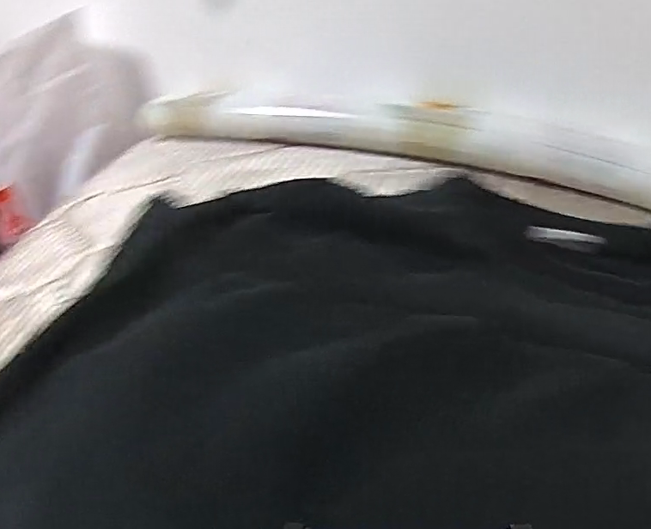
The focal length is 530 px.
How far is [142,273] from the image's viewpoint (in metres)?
0.30

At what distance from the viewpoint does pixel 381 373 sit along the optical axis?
8.50 inches

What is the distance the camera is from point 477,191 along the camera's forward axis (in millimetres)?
376

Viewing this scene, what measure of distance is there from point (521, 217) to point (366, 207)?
0.367ft

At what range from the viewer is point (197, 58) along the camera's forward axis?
1.780ft

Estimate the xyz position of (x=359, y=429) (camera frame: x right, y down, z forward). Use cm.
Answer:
(1.3, 6.4, 19.8)

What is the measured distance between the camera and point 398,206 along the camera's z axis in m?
0.34

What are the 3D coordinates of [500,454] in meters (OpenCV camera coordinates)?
(0.066, 0.070, 0.181)

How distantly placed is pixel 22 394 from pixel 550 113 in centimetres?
45.2

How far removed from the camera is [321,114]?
48.2cm

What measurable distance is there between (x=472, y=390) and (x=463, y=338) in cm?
2.9

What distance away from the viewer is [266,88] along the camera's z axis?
1.749 ft

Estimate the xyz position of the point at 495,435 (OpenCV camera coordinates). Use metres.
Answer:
(0.066, 0.065, 0.189)

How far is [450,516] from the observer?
164 mm

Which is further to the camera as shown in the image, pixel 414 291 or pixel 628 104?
pixel 628 104

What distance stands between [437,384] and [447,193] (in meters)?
0.19

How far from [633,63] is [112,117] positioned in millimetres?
511

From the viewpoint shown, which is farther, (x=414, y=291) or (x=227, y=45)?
(x=227, y=45)

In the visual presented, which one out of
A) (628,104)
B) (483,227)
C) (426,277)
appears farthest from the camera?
(628,104)

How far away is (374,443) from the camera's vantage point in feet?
0.63

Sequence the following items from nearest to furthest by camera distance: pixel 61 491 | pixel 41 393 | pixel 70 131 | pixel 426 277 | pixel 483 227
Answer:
1. pixel 61 491
2. pixel 41 393
3. pixel 426 277
4. pixel 483 227
5. pixel 70 131

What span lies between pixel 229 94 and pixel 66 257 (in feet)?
0.82

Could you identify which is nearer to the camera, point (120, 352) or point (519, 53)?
point (120, 352)
